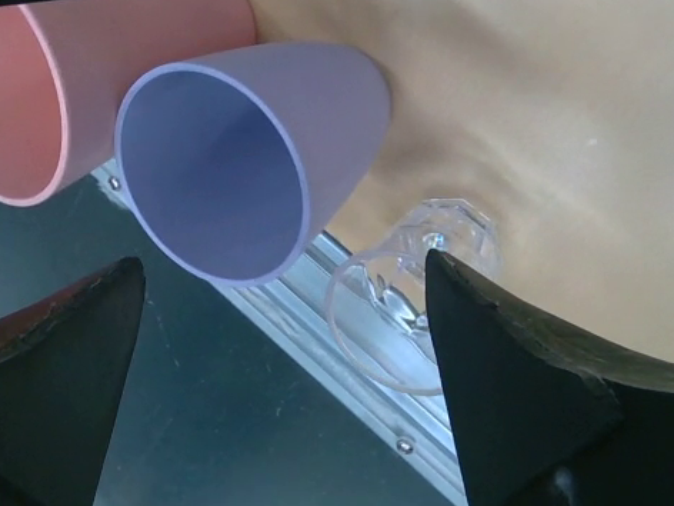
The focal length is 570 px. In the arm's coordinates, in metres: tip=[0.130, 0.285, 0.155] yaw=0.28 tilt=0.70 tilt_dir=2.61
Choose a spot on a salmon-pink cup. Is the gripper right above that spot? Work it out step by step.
Salmon-pink cup: at (19, 87)
Spot straight below the gripper: (434, 138)
Offset right in the image: about -0.147 m
Offset up in the image: about 0.027 m
Image right, in the arm's axes = (cos(yaw), sin(yaw)) = (cos(0.28), sin(0.28)) = (0.961, 0.276)
Image up, in the arm's axes = (-sin(yaw), cos(yaw)) = (-0.276, 0.961)
Move = offset right * image right + offset up * image up = -0.147 * (0.961, 0.276) + 0.027 * (-0.276, 0.961) = (-0.149, -0.015) m
Goal = tip + move = (0.130, 0.285) + (-0.149, -0.015) = (-0.019, 0.270) m
Length of the move = sqrt((-0.149)^2 + (-0.015)^2) = 0.150 m
Lined up (within 0.02 m)? 0.150 >= 0.02, so no
